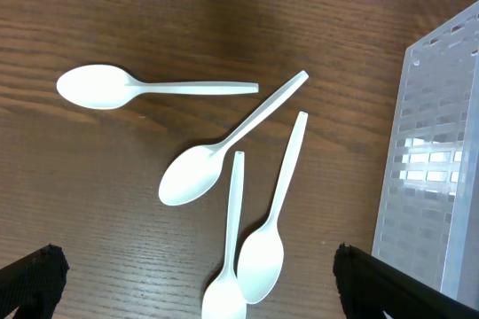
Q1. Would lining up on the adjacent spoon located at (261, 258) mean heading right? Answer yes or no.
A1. Yes

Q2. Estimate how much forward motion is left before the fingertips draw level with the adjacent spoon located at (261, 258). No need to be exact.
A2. 4 in

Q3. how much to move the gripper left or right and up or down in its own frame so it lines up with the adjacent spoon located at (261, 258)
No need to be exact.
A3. 2 in right; 4 in down

